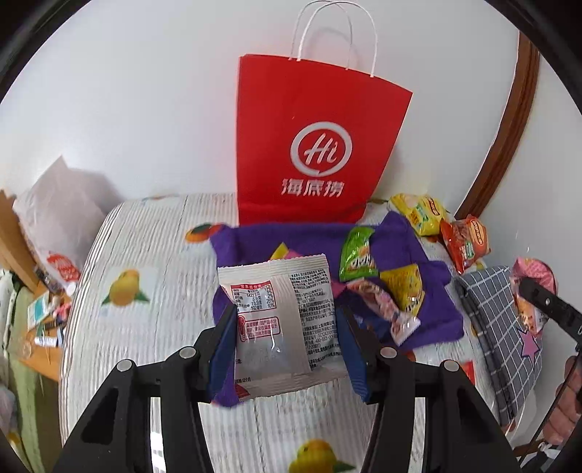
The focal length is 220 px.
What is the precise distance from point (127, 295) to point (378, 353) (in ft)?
1.063

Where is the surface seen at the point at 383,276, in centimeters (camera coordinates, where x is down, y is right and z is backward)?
(3.6, 15.0, -32.1)

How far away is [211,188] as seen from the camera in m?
0.421

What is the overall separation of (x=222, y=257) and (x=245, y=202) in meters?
0.098

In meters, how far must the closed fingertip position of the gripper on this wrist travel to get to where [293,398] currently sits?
0.154

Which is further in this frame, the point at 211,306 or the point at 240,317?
the point at 211,306

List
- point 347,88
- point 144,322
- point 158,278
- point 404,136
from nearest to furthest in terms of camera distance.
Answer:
point 347,88 → point 144,322 → point 158,278 → point 404,136

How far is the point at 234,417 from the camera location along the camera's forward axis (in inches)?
7.48

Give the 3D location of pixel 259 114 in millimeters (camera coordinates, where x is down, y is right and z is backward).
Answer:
(-162, -32, -224)

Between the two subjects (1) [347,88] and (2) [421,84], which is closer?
(1) [347,88]

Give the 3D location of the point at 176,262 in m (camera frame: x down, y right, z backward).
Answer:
(0.014, -0.167, -0.311)

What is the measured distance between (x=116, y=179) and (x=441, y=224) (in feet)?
2.337

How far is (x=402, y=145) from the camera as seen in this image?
399 mm

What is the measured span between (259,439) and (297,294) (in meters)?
0.191

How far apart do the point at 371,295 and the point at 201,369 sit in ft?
0.863

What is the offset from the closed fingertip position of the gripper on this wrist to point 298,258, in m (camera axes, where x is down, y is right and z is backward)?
(-0.031, 0.007, -0.006)

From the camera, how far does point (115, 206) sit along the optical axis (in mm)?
396

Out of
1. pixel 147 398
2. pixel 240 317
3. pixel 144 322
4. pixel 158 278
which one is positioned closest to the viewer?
pixel 147 398

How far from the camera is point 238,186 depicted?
1.018ft

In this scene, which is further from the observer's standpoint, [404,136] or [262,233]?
[404,136]

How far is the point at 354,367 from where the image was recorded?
3.12 inches

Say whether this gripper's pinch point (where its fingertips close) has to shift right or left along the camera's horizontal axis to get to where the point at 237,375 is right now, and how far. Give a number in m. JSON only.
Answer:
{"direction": "left", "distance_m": 0.025}

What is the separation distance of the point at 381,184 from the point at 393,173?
0.041 meters

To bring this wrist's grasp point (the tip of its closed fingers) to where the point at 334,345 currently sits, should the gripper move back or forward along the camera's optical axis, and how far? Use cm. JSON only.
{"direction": "back", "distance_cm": 2.2}

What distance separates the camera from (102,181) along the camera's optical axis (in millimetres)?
341

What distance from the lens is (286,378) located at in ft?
0.335

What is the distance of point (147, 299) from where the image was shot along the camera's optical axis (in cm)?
26.2
